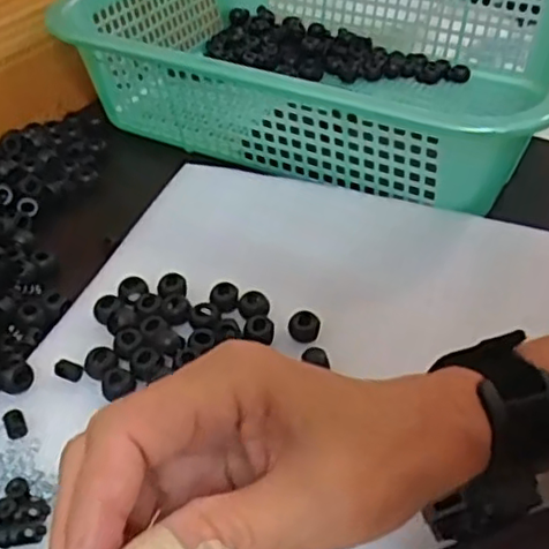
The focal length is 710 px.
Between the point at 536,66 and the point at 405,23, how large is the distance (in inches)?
5.29

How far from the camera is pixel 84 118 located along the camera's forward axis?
1.955 feet

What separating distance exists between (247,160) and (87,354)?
8.33 inches

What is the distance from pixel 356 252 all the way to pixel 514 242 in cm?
9.9

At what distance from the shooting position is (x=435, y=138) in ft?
1.380

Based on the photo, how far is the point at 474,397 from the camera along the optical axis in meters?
0.248

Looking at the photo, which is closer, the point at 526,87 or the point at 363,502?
the point at 363,502

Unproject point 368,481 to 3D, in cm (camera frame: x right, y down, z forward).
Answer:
(2.7, 5.8, 20.2)

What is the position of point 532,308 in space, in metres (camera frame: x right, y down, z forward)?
(0.148, 0.019, 0.409)

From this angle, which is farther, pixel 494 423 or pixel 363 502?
pixel 494 423

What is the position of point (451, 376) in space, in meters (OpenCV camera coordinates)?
(0.064, 0.037, 0.258)

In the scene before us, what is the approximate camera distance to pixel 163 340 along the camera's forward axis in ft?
1.262

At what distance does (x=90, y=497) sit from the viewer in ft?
0.612

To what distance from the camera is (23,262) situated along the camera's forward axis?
17.72 inches

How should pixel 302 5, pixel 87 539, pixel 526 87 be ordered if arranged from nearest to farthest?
pixel 87 539 → pixel 526 87 → pixel 302 5

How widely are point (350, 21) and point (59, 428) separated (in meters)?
0.513

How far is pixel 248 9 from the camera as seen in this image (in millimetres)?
727

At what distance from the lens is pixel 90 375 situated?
14.95 inches

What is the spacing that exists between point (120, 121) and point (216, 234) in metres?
0.187

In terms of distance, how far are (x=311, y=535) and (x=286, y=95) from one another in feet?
1.040

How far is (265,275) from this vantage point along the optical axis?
42.0 cm

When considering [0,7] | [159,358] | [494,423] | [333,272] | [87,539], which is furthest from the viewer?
[0,7]
